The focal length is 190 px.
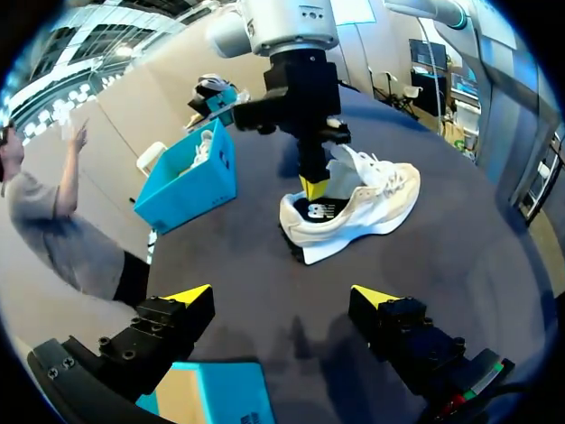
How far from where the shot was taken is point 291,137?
63.0 centimetres

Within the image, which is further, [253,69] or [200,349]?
[253,69]

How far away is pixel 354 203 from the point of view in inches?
9.88

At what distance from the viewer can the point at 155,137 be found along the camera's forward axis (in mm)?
1994

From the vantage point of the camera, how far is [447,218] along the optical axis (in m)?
0.268

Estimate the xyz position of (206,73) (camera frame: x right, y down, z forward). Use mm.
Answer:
(-932, -1710, 1754)

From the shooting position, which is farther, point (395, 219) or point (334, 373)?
point (395, 219)

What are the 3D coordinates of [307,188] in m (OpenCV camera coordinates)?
(0.033, -0.032, 0.252)

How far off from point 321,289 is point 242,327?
15.5cm

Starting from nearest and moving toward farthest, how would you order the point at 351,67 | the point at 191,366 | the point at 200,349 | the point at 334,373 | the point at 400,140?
the point at 191,366, the point at 334,373, the point at 200,349, the point at 400,140, the point at 351,67

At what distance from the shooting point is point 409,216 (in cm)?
30.6

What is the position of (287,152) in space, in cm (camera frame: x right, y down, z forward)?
(1.5, -18.6, 57.4)

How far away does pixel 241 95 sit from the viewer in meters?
1.769

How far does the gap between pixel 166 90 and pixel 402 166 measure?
2771mm

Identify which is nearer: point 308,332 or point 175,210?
point 308,332

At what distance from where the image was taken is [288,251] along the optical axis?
0.357 metres

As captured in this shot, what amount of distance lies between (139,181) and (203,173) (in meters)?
2.162

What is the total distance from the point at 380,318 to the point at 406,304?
0.014 m

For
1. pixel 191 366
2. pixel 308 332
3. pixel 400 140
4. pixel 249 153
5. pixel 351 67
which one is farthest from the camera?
pixel 351 67

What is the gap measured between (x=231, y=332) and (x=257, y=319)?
0.190 feet

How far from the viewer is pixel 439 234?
26.0 centimetres

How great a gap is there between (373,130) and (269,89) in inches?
17.94

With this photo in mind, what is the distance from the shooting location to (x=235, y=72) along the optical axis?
70.92 inches
